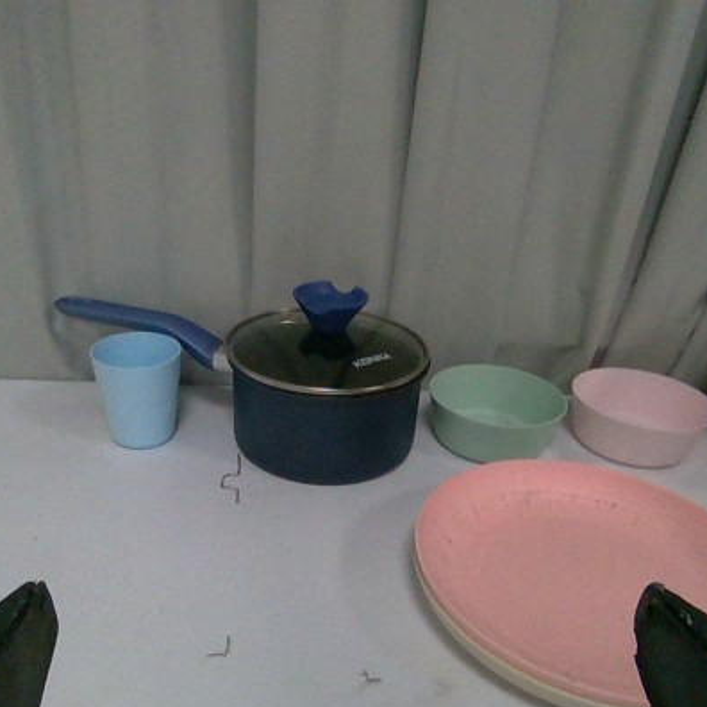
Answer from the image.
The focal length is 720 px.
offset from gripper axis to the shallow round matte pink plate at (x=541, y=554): Right 18.5 cm, down 25.0 cm
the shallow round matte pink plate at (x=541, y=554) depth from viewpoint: 49.8 cm
